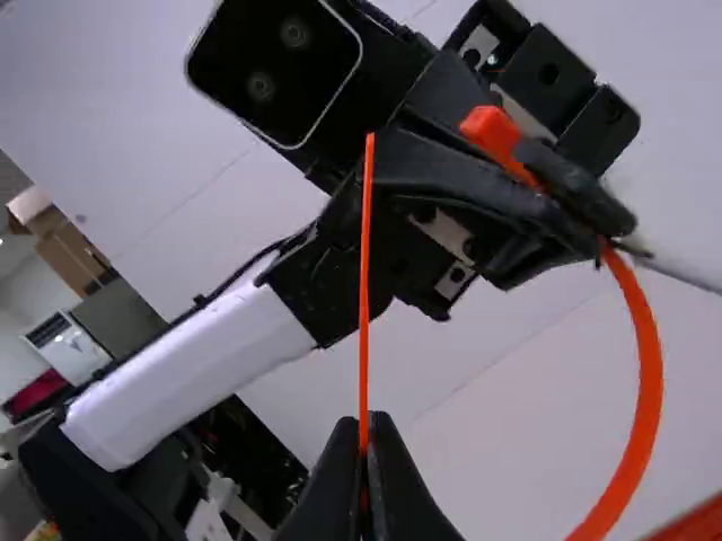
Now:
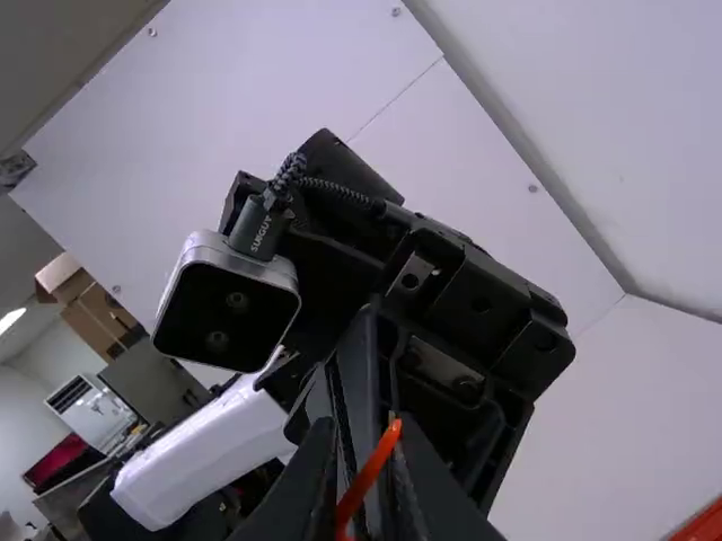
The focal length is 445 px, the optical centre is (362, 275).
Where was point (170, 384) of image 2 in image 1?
[146, 325]
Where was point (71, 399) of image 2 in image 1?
[50, 335]
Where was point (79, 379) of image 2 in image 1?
[58, 315]
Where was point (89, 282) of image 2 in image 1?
[63, 219]
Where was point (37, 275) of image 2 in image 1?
[10, 205]
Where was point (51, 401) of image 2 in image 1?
[29, 336]
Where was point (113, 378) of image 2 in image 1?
[85, 316]
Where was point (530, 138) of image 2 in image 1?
hidden
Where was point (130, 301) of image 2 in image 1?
[95, 233]
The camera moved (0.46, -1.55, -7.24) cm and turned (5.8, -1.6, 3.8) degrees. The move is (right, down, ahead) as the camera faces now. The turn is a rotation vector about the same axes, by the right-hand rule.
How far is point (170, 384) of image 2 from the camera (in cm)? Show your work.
In image 1: (146, 325)
Lens distortion: small
Corrected for the turn = (146, 325) rotated by (-5.8, 1.6, -3.8) degrees = (163, 384)
Disparity in x = 163 - 170 = -7 px, too small to triangulate
Depth by eye ≈ 172.6 cm
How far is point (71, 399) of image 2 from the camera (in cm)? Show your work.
In image 1: (50, 335)
Lens distortion: small
Corrected for the turn = (50, 335) rotated by (-5.8, 1.6, -3.8) degrees = (68, 400)
Disparity in x = 68 - 71 = -3 px, too small to triangulate
Depth by eye ≈ 494.3 cm
